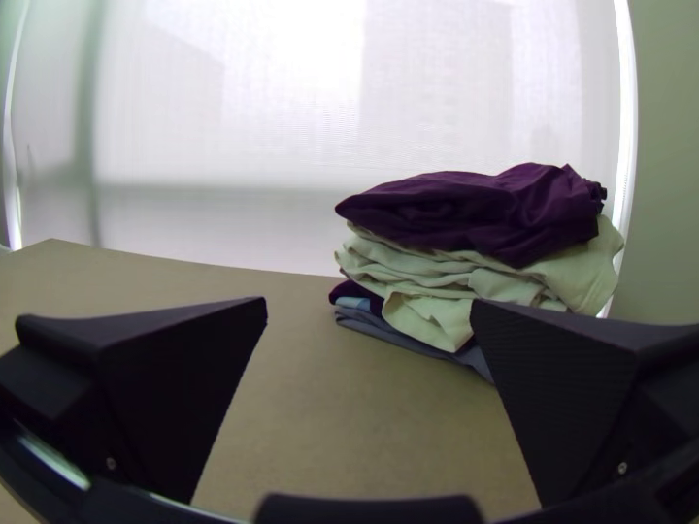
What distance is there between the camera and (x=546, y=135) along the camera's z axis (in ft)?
1.756

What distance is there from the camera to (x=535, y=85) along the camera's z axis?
1.660 ft

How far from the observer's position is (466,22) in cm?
48.3

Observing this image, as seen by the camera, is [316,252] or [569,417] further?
[316,252]

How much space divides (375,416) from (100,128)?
0.889 metres

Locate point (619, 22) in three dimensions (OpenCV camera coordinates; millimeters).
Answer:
(611, -522, 410)

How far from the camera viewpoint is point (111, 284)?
46.9 cm

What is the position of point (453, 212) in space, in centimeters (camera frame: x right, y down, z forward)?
(10.4, -4.9, 32.0)

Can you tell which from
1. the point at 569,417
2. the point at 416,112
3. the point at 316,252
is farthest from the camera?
the point at 316,252

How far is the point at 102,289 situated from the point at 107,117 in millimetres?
483

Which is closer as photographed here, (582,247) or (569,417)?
(569,417)

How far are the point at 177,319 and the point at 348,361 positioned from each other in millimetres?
296

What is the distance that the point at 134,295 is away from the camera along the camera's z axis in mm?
445

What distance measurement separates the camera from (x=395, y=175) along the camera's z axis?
0.596 meters

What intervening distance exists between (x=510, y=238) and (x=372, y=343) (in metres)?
0.196

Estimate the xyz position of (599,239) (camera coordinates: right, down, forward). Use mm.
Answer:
(236, -15, 252)

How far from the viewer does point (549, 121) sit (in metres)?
0.525

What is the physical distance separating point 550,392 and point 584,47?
0.757m

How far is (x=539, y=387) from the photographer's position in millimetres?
67

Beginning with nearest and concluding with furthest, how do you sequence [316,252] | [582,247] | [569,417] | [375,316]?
[569,417], [582,247], [375,316], [316,252]

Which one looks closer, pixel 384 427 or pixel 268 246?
pixel 384 427

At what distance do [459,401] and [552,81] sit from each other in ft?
1.991

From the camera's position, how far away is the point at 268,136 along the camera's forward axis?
0.598 m
